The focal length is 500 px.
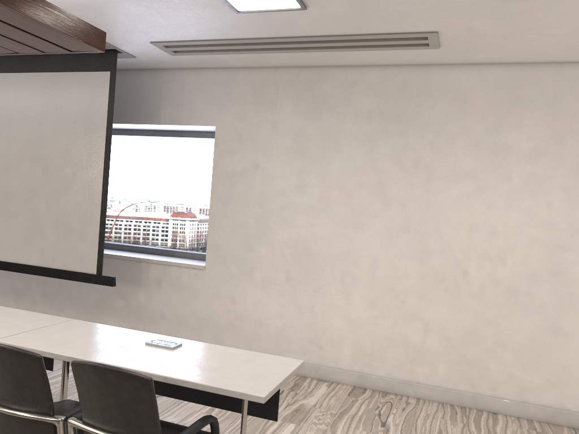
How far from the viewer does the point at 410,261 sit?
175 inches

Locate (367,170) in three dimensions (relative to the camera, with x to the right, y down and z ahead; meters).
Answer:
(0.71, -0.42, 4.58)

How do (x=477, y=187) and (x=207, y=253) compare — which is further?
(x=207, y=253)

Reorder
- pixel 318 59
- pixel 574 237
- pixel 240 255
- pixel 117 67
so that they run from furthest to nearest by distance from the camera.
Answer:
pixel 117 67, pixel 240 255, pixel 318 59, pixel 574 237

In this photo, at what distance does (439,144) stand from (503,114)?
563mm

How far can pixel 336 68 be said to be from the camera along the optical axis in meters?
4.67

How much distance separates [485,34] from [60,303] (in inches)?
199

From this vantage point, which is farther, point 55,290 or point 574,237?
point 55,290

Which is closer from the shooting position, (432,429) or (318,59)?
(432,429)

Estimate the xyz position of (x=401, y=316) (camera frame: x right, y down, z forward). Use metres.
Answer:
(1.00, 0.88, 4.47)

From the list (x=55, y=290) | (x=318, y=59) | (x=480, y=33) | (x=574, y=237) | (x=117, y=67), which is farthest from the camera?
(x=55, y=290)

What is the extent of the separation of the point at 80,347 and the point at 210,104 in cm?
311

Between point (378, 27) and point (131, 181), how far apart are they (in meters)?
3.51

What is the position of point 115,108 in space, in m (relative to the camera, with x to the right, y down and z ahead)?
(-1.89, -1.18, 5.46)

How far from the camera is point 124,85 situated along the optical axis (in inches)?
213

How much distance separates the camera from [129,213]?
5.90 meters

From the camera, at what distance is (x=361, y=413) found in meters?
3.97

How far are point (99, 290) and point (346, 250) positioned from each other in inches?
110

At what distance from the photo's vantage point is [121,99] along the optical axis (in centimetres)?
544

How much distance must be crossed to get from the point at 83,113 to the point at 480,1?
3.62 meters

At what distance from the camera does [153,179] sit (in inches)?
228

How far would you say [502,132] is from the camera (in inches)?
166

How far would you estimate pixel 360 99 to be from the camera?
460cm
